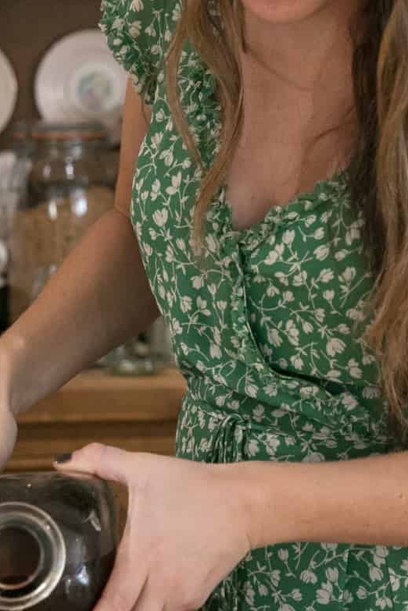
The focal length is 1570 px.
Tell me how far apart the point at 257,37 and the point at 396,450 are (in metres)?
0.36

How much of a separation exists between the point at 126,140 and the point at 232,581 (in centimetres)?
43

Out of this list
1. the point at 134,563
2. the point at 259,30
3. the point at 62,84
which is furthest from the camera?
the point at 62,84

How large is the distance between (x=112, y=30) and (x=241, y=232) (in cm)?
31

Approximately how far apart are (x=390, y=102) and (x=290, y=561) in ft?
1.30

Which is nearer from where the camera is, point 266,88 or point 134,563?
point 134,563

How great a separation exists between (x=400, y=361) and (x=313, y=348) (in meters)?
0.09

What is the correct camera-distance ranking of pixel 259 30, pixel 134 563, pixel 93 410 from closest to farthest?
pixel 134 563 < pixel 259 30 < pixel 93 410

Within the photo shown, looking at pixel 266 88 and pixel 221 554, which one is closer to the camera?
pixel 221 554

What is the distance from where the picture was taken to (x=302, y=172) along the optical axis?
1.25m

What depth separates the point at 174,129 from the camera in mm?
1330

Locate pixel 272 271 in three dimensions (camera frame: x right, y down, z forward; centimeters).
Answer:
(5, -3, 121)

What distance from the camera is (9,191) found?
2637 mm

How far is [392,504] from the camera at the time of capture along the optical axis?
112 centimetres

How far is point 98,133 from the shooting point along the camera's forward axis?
2.59 metres

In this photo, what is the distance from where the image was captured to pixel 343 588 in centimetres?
128

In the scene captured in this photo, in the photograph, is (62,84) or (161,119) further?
(62,84)

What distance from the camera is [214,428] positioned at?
1.31 meters

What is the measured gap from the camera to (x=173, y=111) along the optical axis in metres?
1.31

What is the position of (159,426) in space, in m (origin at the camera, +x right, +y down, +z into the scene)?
(-0.07, 0.18, 2.39)

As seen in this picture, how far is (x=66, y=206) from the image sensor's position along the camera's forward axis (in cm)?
251

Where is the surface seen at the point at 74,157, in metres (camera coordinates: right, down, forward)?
(-0.21, -0.24, 2.53)

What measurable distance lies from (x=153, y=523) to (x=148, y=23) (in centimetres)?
57
